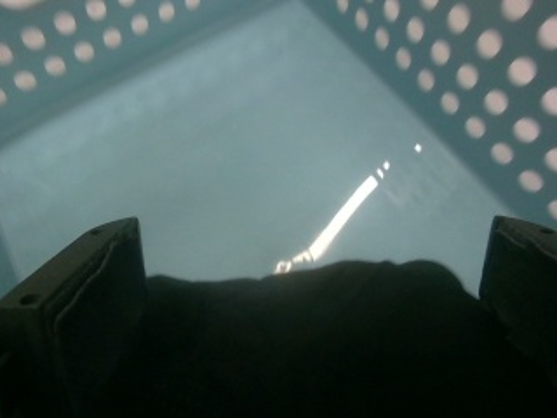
Now determine: the spot at pixel x=397, y=256 or the spot at pixel x=538, y=23, which is farther from the camera?
The spot at pixel x=397, y=256
Now determine: the spot at pixel x=75, y=175 or the spot at pixel x=124, y=246, which is farther from the camera?
The spot at pixel x=75, y=175
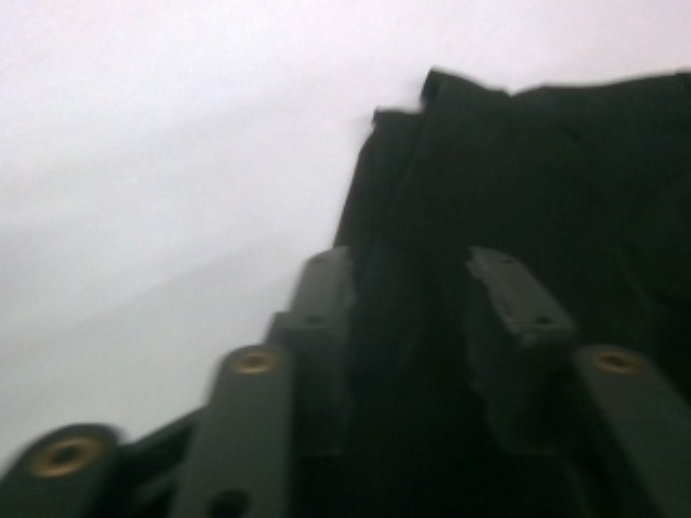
Now determine: the spot at pixel x=316, y=337 or the spot at pixel x=312, y=147, which is farther from the camera?
The spot at pixel x=312, y=147
Now determine: the spot at pixel x=381, y=322 or the spot at pixel x=98, y=55, which is farther from the camera?
The spot at pixel x=98, y=55
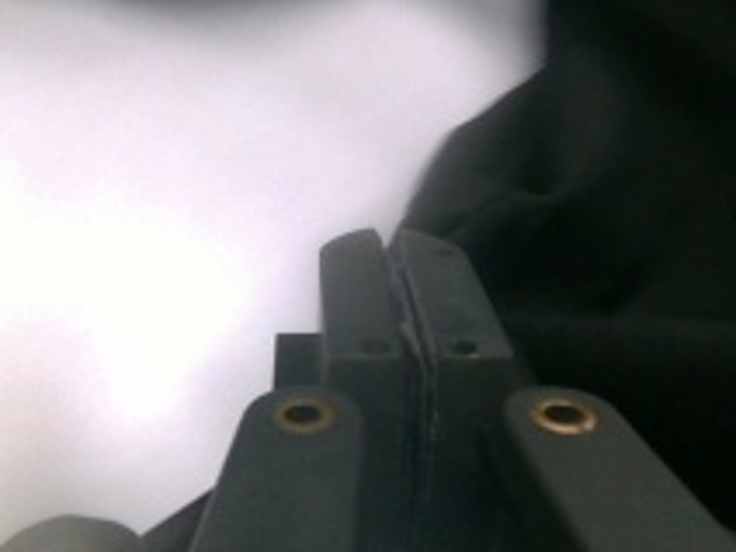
Now determine: the spot at pixel x=43, y=317 or the spot at pixel x=532, y=92, which is farther from the camera?
The spot at pixel x=532, y=92
Now determine: the spot at pixel x=595, y=15 or the spot at pixel x=12, y=88, which is farther from the camera?
The spot at pixel x=595, y=15
